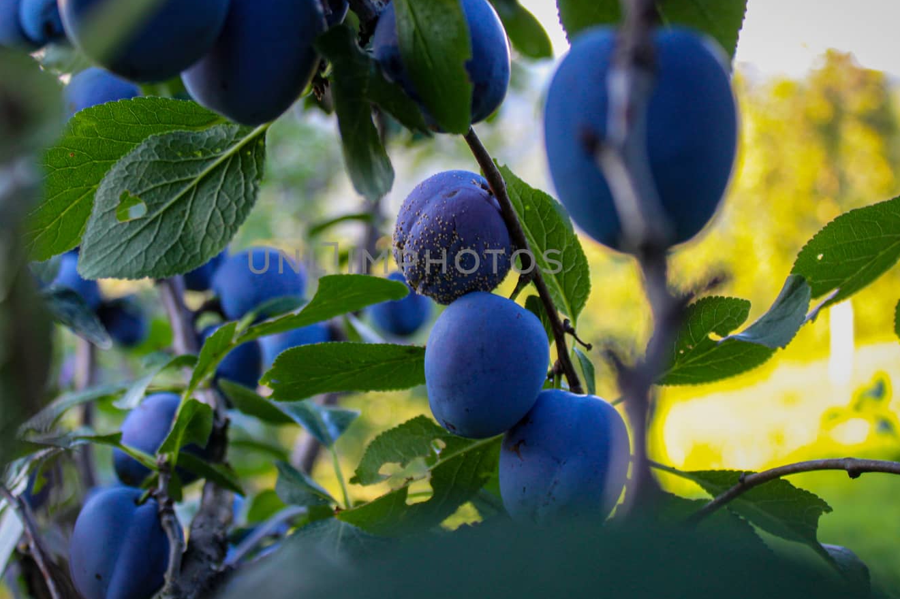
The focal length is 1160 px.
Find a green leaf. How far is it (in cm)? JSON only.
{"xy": [97, 160], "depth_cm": 34.2}
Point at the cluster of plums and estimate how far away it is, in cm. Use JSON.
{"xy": [501, 357], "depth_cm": 32.8}
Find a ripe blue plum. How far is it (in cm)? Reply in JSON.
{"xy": [668, 133], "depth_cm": 24.3}
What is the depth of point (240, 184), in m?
0.344
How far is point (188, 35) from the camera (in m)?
0.262
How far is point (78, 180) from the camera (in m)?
0.341
